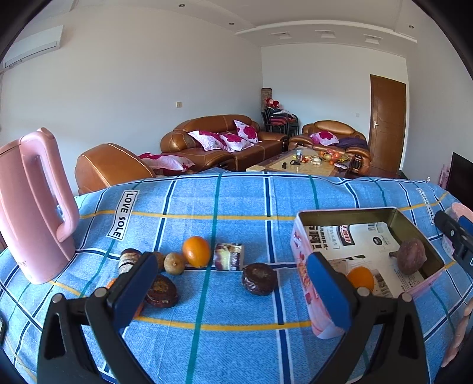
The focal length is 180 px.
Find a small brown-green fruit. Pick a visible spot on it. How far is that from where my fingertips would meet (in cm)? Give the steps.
Where the fingertips would meet: pixel (230, 249), depth ≈ 13.1 cm
Small brown-green fruit: pixel (174, 263), depth ≈ 19.2 cm
Ahead = object depth - fingertip depth = 19.2 - 13.1 = 6.1 cm
Right of the fingertips ≈ -6.4 cm
Down from the fingertips ≈ 3.6 cm
Straight-line distance = √(ahead² + right² + down²) = √(6.1² + (-6.4)² + 3.6²) = 9.5 cm
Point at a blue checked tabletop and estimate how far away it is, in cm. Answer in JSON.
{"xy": [236, 298], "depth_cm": 16.9}
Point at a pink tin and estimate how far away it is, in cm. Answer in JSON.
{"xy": [301, 257], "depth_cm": 18.6}
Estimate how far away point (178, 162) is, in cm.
130.4
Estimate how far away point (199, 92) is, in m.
2.500
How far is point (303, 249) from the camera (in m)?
0.182
